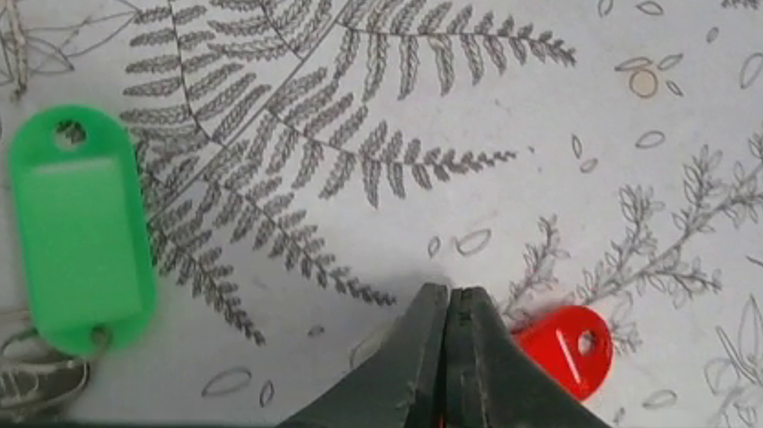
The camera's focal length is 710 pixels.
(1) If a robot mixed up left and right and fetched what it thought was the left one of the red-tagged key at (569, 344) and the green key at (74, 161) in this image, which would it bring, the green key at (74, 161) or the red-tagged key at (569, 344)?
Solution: the red-tagged key
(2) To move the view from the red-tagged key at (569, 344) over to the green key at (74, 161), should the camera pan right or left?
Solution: left
